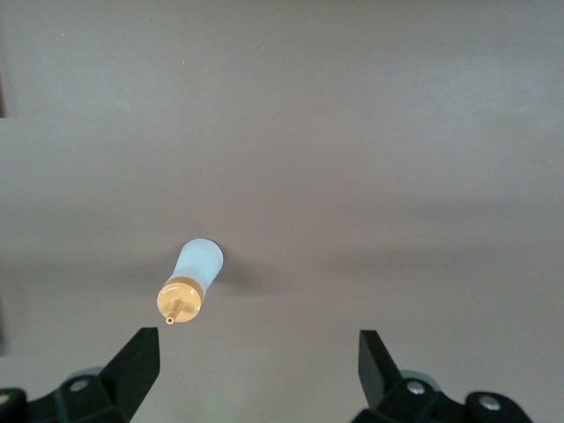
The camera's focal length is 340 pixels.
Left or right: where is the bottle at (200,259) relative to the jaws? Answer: left
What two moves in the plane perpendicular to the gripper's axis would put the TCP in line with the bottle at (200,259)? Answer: left: 0.106 m, down: 0.045 m
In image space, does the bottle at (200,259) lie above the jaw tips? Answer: yes
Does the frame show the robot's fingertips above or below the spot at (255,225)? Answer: below
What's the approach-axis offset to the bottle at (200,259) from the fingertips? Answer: 0.324 m
